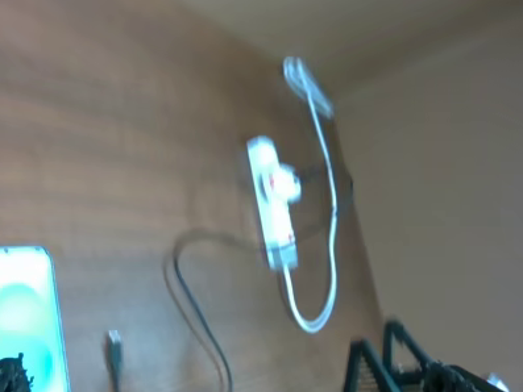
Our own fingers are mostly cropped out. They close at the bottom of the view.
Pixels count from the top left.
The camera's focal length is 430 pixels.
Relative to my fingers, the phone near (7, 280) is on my left.
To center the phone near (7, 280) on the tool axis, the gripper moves 18.2cm left and 11.3cm down.
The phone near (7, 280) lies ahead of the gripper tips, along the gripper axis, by 21.6cm.
